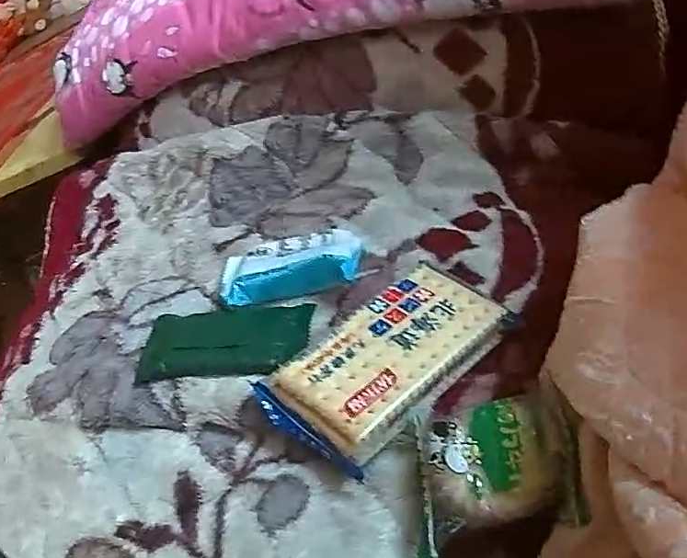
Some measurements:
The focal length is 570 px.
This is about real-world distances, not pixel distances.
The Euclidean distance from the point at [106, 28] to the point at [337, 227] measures 32.3 centimeters.
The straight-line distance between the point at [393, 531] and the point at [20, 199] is 67.4 centimeters.
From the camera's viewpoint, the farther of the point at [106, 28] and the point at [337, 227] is the point at [106, 28].
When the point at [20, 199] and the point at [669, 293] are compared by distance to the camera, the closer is the point at [669, 293].
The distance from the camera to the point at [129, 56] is 44.8 centimeters.
